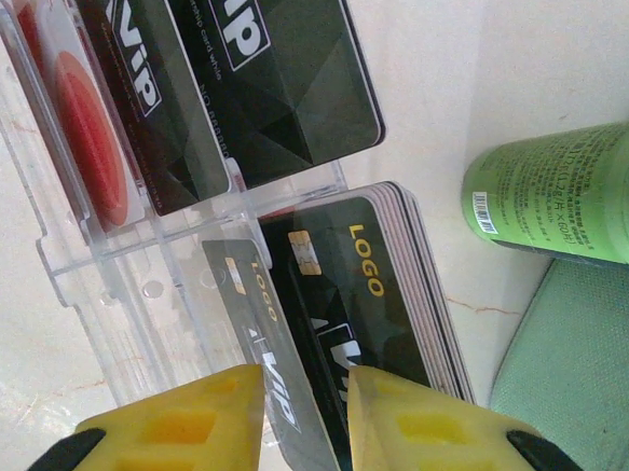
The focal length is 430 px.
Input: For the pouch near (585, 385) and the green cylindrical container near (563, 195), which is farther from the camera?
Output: The pouch.
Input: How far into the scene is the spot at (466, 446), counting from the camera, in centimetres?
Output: 6.2 cm.
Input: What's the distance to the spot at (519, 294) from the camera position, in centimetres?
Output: 21.4 cm.
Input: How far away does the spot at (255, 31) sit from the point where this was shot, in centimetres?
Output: 9.2 cm.
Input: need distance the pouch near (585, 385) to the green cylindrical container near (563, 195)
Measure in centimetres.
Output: 8.2 cm.
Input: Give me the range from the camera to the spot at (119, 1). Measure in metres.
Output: 0.102 m.
